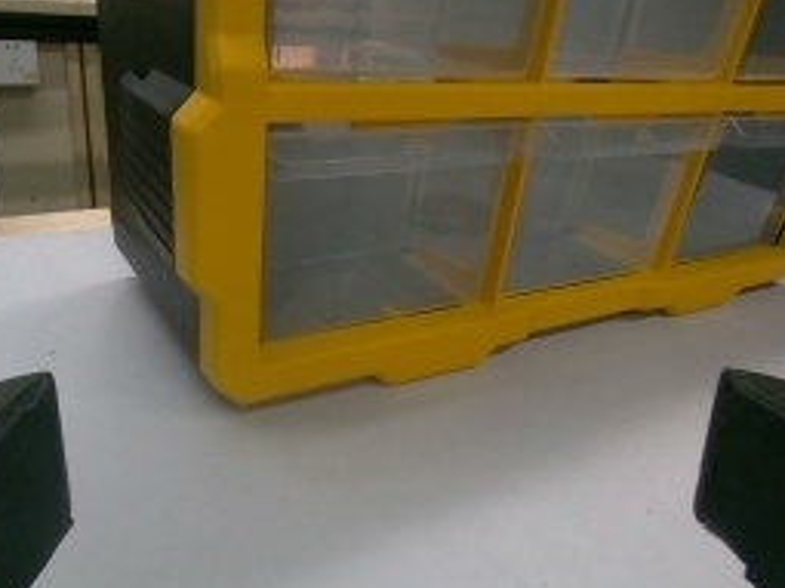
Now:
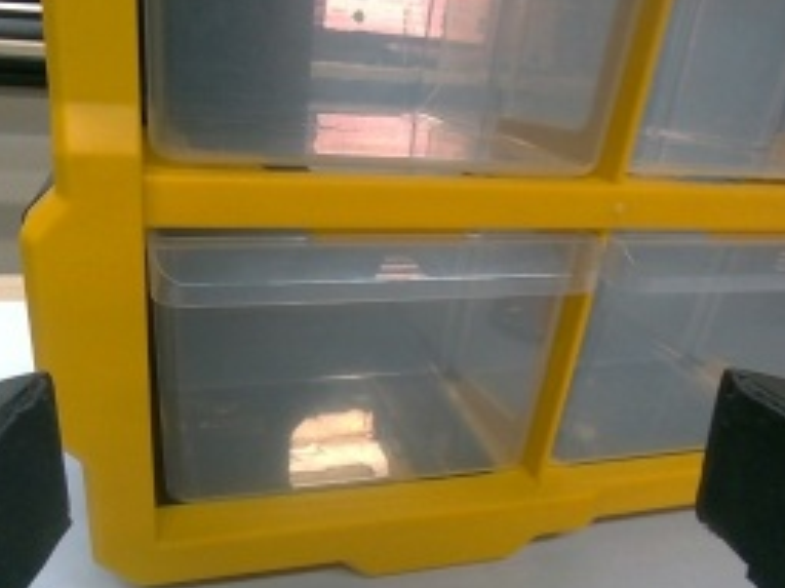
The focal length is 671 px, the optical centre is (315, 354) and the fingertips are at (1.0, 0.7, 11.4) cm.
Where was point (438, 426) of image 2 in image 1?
[412, 281]
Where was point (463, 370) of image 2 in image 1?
[417, 246]
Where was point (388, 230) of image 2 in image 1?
[404, 122]
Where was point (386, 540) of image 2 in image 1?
[401, 356]
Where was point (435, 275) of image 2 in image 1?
[434, 151]
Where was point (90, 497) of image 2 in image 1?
[218, 331]
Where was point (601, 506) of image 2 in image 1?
[534, 323]
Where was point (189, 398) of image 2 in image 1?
[273, 260]
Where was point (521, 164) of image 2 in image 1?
[480, 73]
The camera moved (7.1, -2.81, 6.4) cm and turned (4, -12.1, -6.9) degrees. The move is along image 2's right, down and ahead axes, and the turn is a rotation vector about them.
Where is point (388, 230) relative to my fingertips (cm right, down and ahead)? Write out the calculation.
In image 1: (404, 122)
Lens distortion: small
Corrected for the turn = (404, 122) rotated by (-4, 12.1, 6.9) degrees = (577, 183)
Disparity in x = 577 − 388 = 189 px
Pixels from centre = 577 − 315 = 262 px
Depth = (focal length × move right − pixels from centre × move ahead) / disparity = (671 × 7.1 − 262 × 6.4) / 189 = (4764.1 − 1676.8) / 189 = 3087.3 / 189 = 16.3 cm
Right of the camera = (x − centre x) × depth / focal length = (388 − 315) × 16.3 / 671 = 1.8 cm
Down from the camera = (y − centre y) × depth / focal length = (230 − 354) × 16.3 / 671 = -3.0 cm
From the fingertips = (right, down, depth) − fingertips = (1.8, -3.0, 16.3) − (1.0, 0.7, 11.4) = (0.8, -3.7, 4.9) cm
Between the fingers? no
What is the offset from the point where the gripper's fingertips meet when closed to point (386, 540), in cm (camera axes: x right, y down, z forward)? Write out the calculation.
In image 1: (401, 356)
Lens distortion: small
Corrected for the turn = (401, 356) rotated by (-4, 12.1, 6.9) degrees = (548, 424)
Disparity in x = 548 − 386 = 162 px
Pixels from centre = 548 − 315 = 233 px
Depth = (focal length × move right − pixels from centre × move ahead) / disparity = (671 × 7.1 − 233 × 6.4) / 162 = (4764.1 − 1491.2) / 162 = 3272.9 / 162 = 20.2 cm
Right of the camera = (x − centre x) × depth / focal length = (386 − 315) × 20.2 / 671 = 2.1 cm
Down from the camera = (y − centre y) × depth / focal length = (540 − 354) × 20.2 / 671 = 5.6 cm
From the fingertips = (right, down, depth) − fingertips = (2.1, 5.6, 20.2) − (1.0, 0.7, 11.4) = (1.1, 4.9, 8.8) cm
Between the fingers? no
